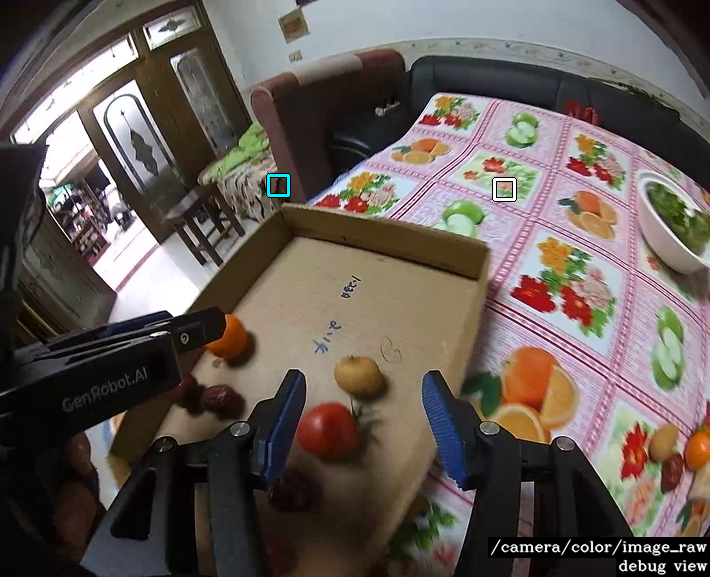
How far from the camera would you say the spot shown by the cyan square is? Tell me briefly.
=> Maybe 133.6 cm.
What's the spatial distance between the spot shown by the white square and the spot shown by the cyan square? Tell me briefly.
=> Roughly 134.7 cm in a straight line.
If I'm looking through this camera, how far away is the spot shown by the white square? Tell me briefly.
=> The spot shown by the white square sits about 26.2 cm away.
